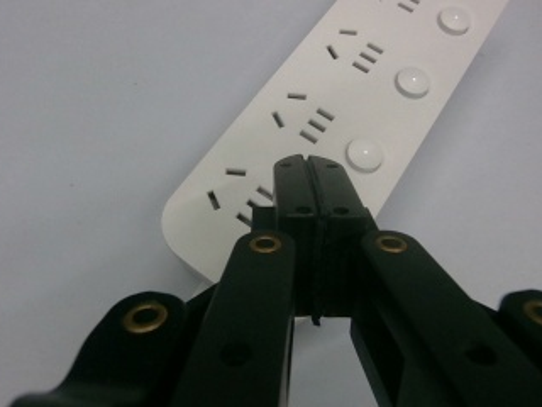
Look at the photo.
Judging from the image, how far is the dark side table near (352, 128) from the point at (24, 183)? not found
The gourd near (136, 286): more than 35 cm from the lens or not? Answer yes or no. not found
